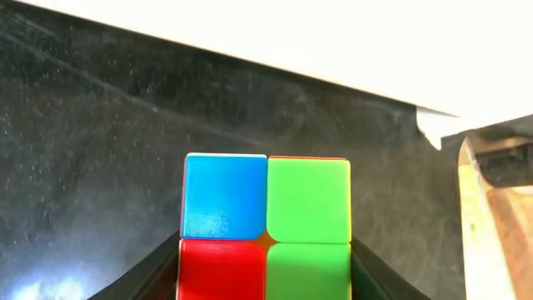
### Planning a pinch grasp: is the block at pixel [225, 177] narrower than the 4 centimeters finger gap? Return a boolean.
True

